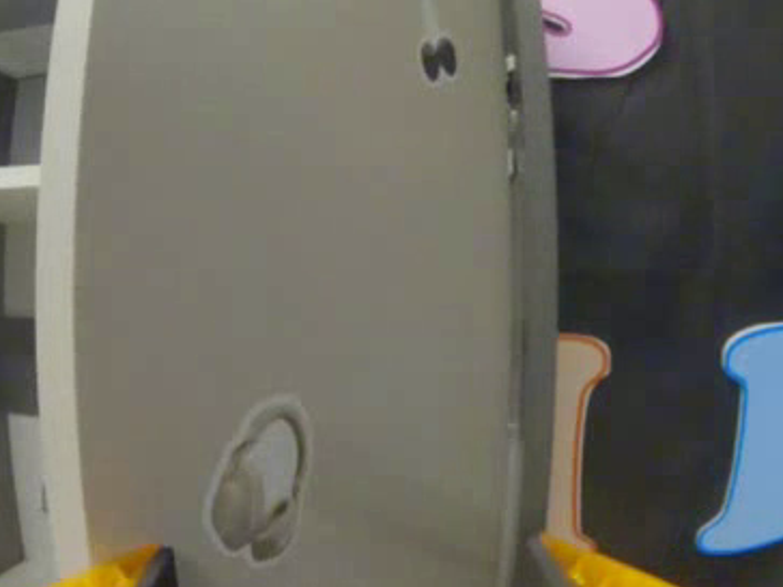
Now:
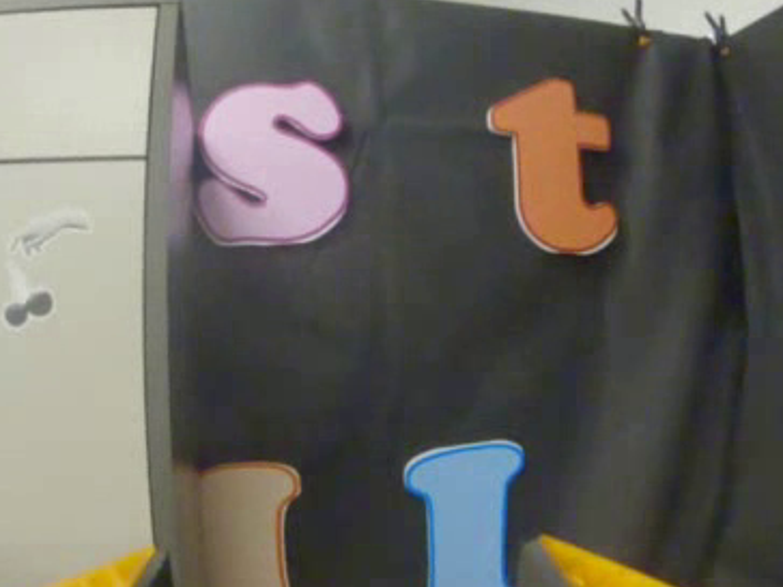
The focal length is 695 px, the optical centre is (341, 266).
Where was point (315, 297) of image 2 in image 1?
[631, 140]
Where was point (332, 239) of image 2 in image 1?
[647, 75]
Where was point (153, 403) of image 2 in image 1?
[538, 225]
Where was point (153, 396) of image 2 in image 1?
[538, 216]
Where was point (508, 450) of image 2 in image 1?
out of view
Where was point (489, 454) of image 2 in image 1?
out of view
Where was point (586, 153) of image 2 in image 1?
out of view
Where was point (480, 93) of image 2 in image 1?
out of view
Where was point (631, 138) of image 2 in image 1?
out of view
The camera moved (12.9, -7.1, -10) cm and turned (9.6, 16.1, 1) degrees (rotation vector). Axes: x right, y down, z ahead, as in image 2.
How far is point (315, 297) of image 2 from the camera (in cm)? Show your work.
Same point in image 1: (631, 140)
Lens distortion: too large to triangulate
Estimated depth ≈ 81.8 cm
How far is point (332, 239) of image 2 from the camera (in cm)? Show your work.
Same point in image 1: (647, 75)
Lens distortion: too large to triangulate
Estimated depth ≈ 83.6 cm
